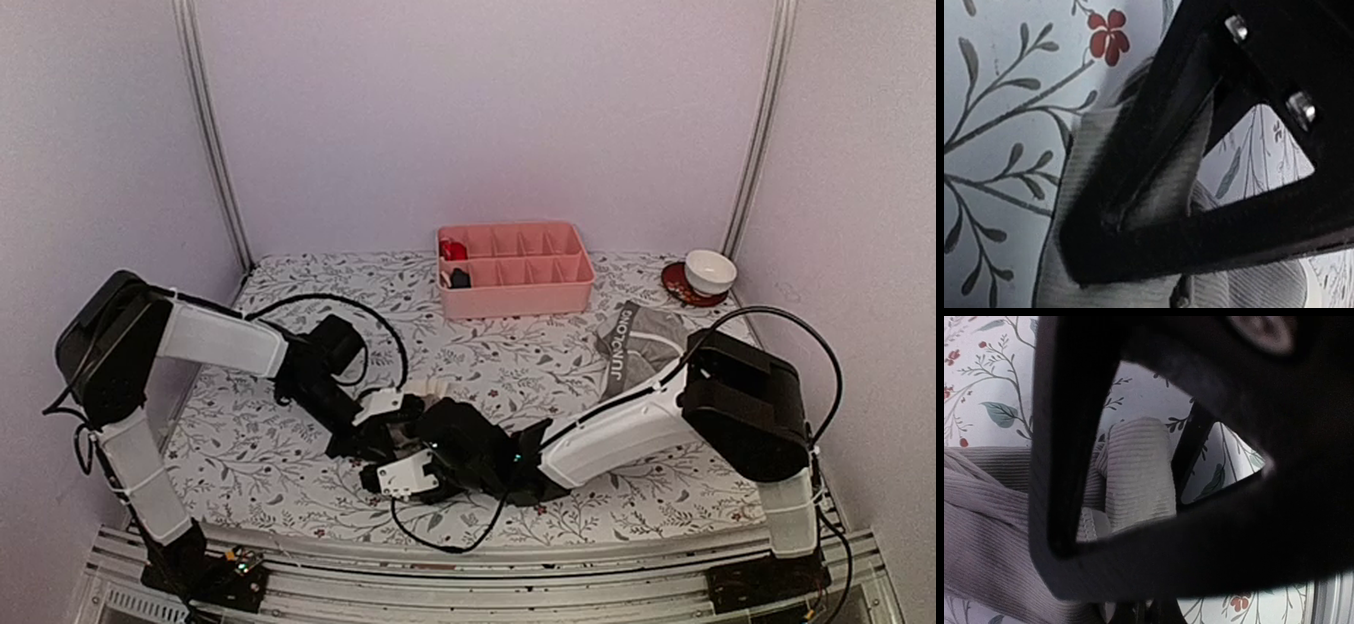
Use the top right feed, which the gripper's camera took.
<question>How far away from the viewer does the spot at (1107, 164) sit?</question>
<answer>0.094 meters</answer>
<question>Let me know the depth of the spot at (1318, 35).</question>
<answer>0.064 meters</answer>
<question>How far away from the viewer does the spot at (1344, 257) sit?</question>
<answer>0.356 meters</answer>
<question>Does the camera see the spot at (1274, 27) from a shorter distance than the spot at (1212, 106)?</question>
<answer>Yes</answer>
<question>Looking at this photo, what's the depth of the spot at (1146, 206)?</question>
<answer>0.099 meters</answer>
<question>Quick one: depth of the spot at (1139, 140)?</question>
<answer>0.090 meters</answer>
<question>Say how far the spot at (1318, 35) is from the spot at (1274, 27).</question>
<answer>0.009 meters</answer>
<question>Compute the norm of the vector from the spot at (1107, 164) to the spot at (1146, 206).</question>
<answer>0.014 meters</answer>
